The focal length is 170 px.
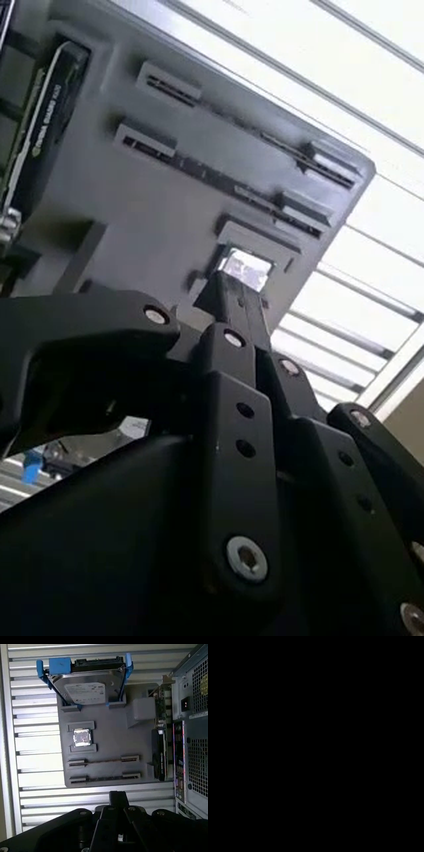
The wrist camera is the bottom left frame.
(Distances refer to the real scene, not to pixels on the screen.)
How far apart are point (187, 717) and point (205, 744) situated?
6.4cm

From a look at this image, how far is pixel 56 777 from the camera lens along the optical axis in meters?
0.369

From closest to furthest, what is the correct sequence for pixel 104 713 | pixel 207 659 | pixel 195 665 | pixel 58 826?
pixel 58 826, pixel 207 659, pixel 195 665, pixel 104 713

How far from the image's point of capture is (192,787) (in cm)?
29.3

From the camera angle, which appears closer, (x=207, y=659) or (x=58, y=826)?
(x=58, y=826)

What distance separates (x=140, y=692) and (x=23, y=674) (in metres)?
0.249

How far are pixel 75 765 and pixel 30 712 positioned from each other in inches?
5.89

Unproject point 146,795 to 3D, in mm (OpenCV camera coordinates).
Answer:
(94, 103, 371)

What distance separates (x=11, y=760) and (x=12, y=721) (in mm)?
83

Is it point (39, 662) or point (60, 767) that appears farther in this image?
point (60, 767)

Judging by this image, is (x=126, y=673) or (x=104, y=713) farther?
(x=104, y=713)

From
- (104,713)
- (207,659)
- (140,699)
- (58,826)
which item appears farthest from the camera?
(104,713)

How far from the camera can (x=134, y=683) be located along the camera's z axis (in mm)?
363

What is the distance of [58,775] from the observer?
1.209 ft

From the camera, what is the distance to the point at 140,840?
0.076 m

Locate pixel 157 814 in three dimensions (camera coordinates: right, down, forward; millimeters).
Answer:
(34, 43, 108)

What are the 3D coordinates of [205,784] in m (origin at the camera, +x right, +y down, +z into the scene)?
(0.152, 0.055, 0.251)

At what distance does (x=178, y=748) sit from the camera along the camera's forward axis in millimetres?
332

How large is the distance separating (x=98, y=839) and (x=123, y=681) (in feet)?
0.717

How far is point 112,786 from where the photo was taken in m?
0.368

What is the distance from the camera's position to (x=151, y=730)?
0.357 meters

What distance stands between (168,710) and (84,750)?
0.197 m

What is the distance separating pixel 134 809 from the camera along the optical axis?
114 millimetres
